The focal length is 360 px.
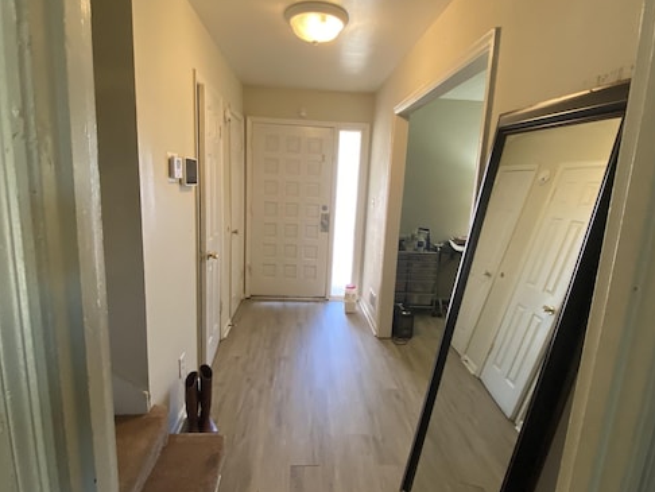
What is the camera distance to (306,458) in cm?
195

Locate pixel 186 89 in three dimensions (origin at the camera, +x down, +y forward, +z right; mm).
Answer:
(-888, 2017, -797)

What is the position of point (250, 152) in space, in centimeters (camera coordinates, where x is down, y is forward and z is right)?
(-104, 399, -86)

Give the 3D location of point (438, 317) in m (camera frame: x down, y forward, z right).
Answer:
(0.79, 4.02, 1.25)

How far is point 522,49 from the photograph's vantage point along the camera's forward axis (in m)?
1.24

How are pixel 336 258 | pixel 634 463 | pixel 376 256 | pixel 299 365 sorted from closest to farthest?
pixel 634 463
pixel 299 365
pixel 376 256
pixel 336 258

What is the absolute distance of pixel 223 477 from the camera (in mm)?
1815

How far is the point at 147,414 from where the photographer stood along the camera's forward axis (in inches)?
65.5

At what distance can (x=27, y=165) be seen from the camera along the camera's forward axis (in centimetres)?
40

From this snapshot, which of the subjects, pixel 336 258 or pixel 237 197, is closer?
pixel 237 197

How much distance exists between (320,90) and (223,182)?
1.66 meters

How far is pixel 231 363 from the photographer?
9.39 feet

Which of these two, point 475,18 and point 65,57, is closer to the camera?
point 65,57

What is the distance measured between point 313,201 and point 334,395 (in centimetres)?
229

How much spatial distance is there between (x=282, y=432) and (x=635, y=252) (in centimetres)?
210

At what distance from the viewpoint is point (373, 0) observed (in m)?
1.90

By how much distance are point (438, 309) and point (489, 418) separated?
115 inches

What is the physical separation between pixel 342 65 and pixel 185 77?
153cm

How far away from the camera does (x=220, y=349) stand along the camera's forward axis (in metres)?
3.07

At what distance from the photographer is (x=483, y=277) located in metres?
1.44

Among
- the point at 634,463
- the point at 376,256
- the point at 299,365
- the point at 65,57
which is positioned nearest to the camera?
the point at 65,57

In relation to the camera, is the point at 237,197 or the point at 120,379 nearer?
the point at 120,379

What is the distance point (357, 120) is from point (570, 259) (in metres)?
3.38
